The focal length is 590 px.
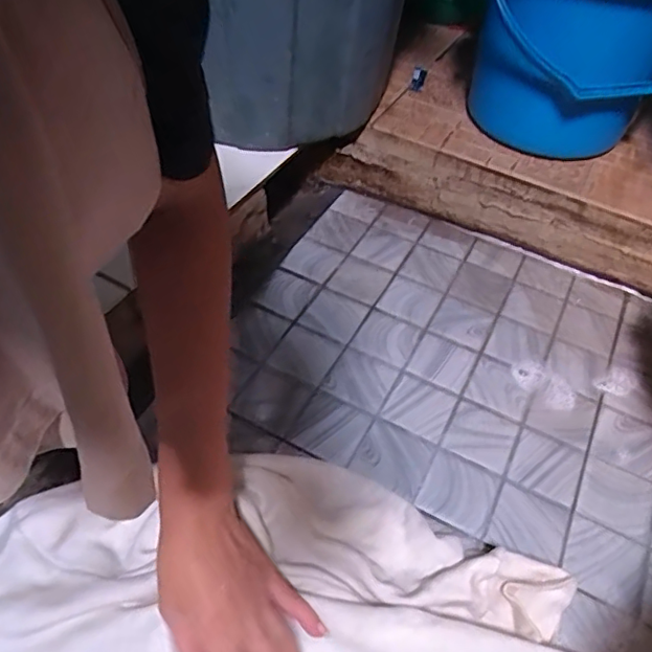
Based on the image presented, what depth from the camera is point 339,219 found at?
0.789 m

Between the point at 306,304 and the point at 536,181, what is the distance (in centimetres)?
33.7

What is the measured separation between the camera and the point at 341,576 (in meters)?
0.467

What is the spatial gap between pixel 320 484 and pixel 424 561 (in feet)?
0.348

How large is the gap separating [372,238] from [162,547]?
471mm

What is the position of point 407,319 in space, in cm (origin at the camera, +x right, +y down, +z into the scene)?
(9.5, -0.8, 67.5)

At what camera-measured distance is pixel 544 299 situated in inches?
27.65

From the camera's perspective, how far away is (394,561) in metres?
0.486

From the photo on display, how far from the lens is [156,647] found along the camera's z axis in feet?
1.431

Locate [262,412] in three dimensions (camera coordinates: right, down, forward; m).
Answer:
(-0.061, 0.084, 0.578)

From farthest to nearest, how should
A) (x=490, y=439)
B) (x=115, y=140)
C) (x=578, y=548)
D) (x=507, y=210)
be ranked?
1. (x=507, y=210)
2. (x=490, y=439)
3. (x=578, y=548)
4. (x=115, y=140)

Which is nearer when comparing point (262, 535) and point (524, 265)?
point (262, 535)

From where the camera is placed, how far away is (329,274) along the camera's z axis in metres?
0.726

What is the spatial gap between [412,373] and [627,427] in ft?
0.724

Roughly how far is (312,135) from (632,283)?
43.9cm

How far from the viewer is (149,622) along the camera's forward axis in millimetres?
442

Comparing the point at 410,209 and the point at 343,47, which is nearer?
the point at 343,47

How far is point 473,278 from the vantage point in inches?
28.54

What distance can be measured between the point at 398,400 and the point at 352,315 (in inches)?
4.77

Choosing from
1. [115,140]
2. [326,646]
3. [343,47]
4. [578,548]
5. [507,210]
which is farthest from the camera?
[507,210]

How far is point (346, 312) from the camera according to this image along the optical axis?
0.676 meters

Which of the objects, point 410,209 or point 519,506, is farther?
point 410,209

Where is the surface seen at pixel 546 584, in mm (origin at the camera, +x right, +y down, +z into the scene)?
(170, 198, 452)
